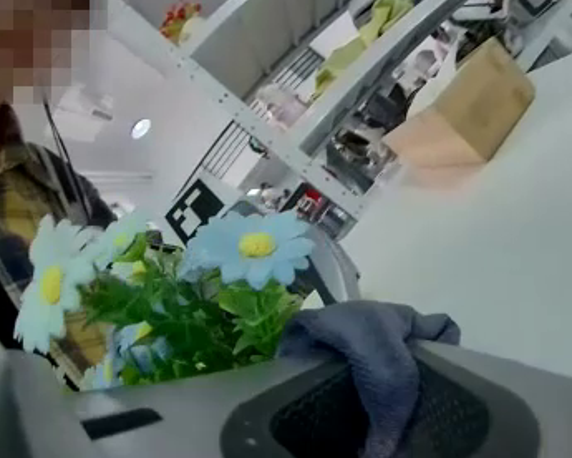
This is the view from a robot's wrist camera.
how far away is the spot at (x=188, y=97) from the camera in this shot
approximately 683.1 centimeters

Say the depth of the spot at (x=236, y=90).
approximately 112.9 centimeters

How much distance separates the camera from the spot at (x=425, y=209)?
approximately 25.8 centimeters

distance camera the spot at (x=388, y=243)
approximately 30.2 centimeters

